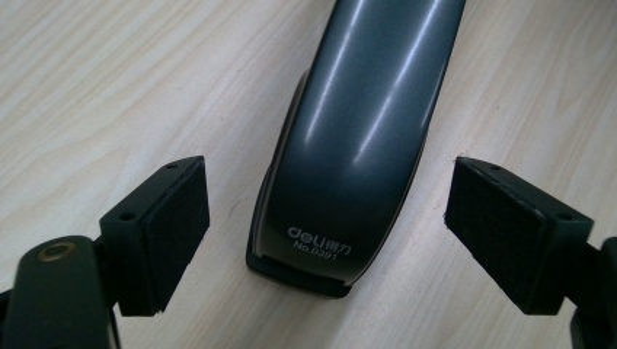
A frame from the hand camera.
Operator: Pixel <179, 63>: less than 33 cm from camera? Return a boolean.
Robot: True
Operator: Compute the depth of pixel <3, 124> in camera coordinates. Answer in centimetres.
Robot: 14.6 cm
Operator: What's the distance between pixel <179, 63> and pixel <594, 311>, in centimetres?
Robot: 18.1 cm
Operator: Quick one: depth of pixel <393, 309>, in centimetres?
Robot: 14.3 cm
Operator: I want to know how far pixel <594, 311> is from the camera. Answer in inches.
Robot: 2.4 in
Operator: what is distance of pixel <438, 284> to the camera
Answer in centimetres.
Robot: 14.8 cm
